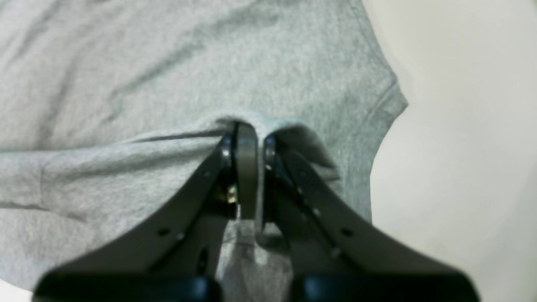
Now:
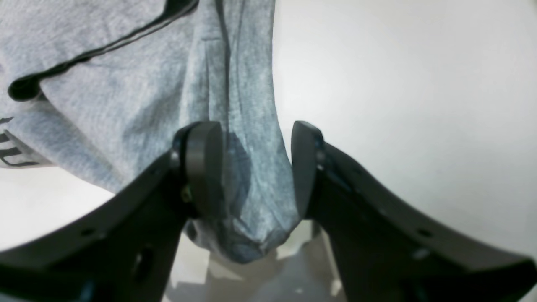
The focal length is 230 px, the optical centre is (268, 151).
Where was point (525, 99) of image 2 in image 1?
[533, 281]
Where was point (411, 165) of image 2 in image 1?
out of view
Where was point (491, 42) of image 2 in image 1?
[510, 244]
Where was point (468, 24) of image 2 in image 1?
[496, 232]
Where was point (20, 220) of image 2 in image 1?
out of view
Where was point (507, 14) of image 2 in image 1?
[515, 229]
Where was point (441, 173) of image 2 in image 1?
out of view
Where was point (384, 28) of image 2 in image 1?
[450, 227]
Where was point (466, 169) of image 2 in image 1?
out of view
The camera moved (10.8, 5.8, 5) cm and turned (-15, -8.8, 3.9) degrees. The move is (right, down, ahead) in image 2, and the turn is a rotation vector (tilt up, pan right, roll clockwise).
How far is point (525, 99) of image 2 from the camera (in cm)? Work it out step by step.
Match in image 1: (533, 281)
Lens distortion: too large to triangulate
Depth ≈ 9.0 cm
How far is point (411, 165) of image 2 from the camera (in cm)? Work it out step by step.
Match in image 1: out of view, so can't triangulate
Depth ≈ 10.0 cm
